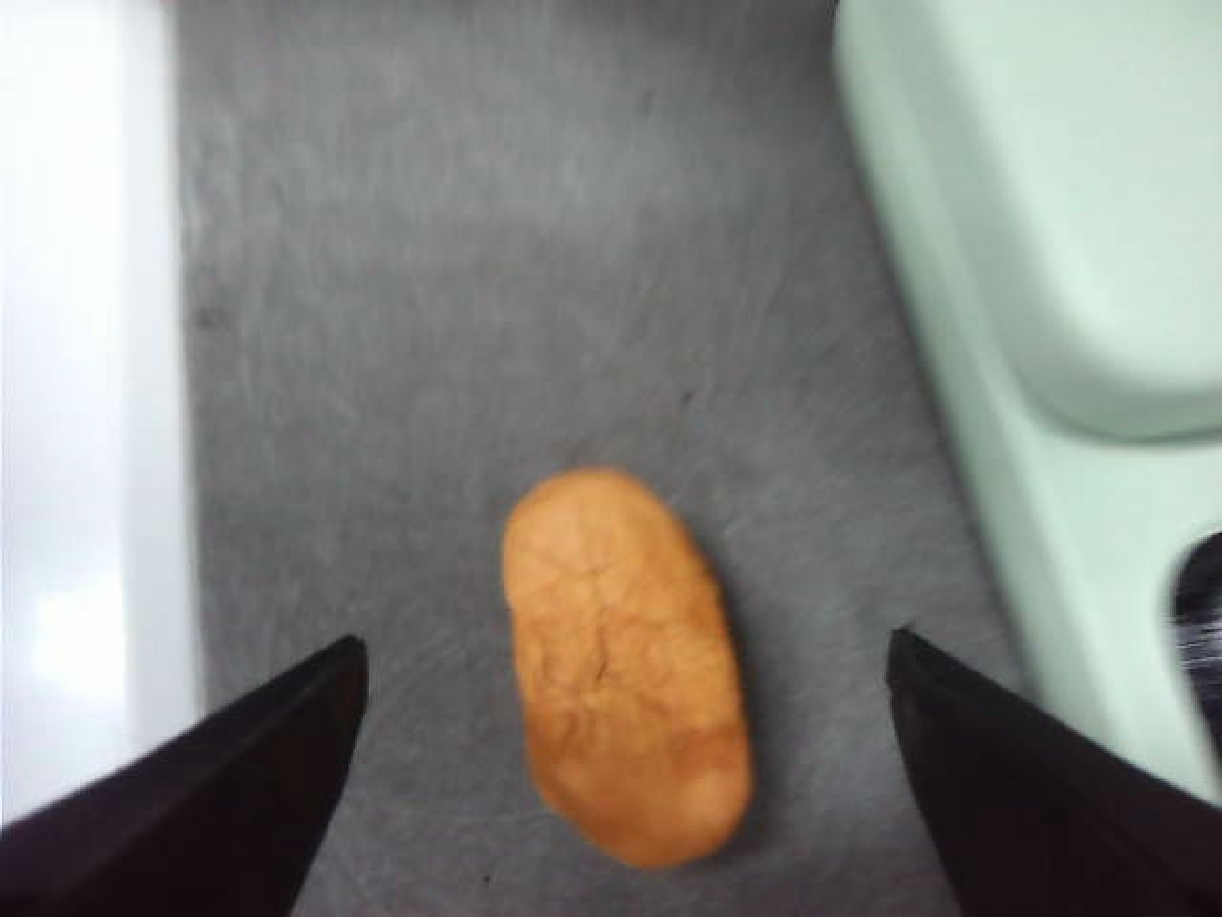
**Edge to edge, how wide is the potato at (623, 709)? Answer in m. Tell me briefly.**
For the potato at (623, 709), the width is 0.050 m.

